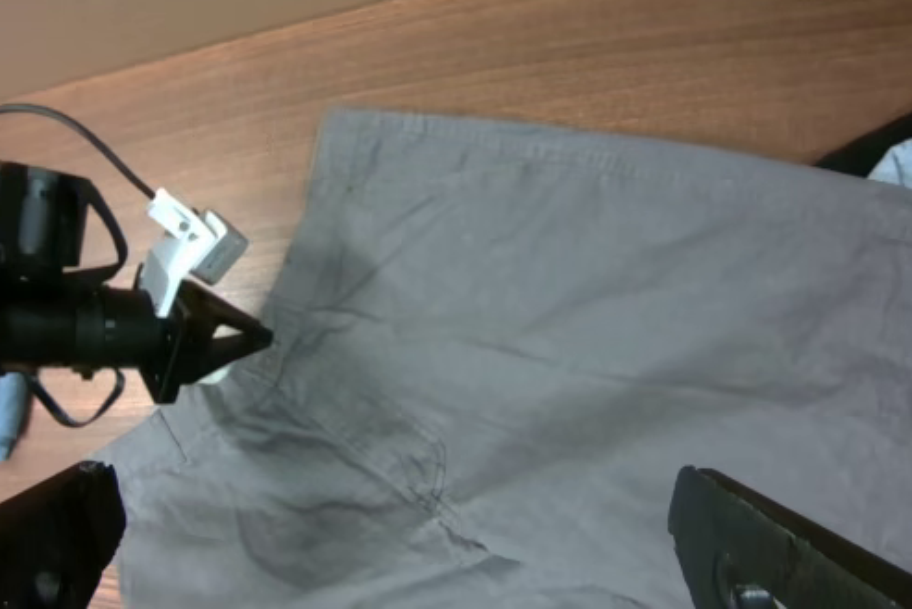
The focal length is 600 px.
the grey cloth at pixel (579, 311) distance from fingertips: 36 cm
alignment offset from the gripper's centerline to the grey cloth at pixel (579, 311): right by 13 cm and down by 13 cm
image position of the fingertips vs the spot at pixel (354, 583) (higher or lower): higher
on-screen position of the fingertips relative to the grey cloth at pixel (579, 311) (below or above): below
